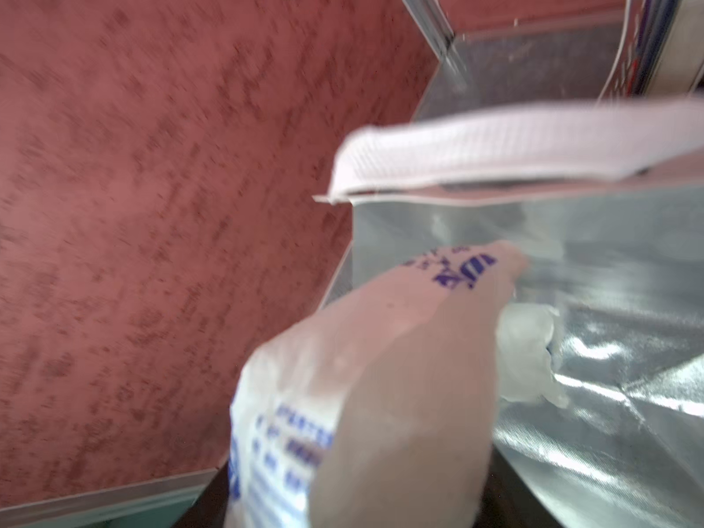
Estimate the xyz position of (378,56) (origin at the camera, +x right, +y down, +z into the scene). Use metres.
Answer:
(0.050, -0.361, 0.546)

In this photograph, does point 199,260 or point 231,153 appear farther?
point 199,260

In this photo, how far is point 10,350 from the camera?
1.316 feet

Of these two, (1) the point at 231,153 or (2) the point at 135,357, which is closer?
(1) the point at 231,153

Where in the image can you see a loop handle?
(538, 146)

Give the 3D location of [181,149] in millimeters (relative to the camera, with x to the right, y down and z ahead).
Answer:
(-241, -152, 424)

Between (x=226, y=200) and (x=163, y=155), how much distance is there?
0.101 meters

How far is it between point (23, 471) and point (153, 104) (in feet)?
1.788

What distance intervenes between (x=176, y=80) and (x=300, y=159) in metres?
0.202

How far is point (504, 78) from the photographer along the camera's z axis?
0.452 meters

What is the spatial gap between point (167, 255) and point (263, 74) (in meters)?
0.297

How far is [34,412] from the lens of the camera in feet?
1.457

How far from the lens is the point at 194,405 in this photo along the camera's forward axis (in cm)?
59.5

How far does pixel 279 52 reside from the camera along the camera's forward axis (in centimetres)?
44.9

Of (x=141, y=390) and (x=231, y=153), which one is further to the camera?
(x=141, y=390)

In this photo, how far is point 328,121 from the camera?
53.7cm

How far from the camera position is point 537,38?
1.420 feet

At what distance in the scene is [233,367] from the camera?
61.4 centimetres
